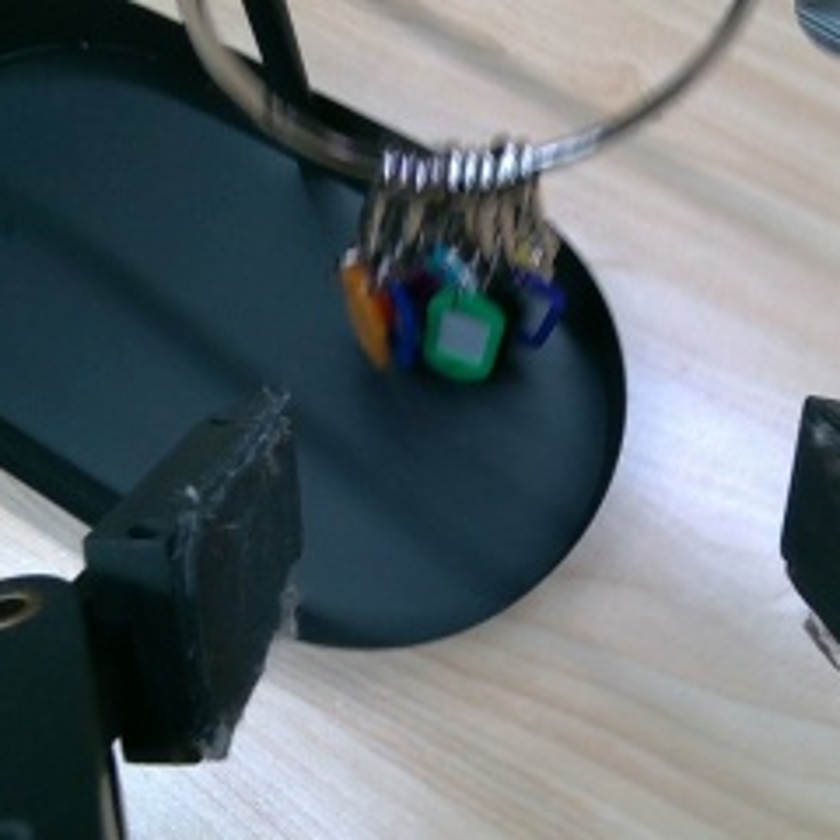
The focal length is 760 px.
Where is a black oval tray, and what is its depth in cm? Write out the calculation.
Location: (54, 250)
Opposite edges: (78, 516), (286, 155)
Span in the image = √((286 - 78)² + (516 - 155)²) = 417 px
Physical span ≈ 14.5 cm
Depth = focal length × physical span / span in the image = 760 × 14.5 / 417 = 26.4 cm
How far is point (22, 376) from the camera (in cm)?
25.6
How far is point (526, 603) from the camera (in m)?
0.239
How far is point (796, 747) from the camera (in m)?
0.229
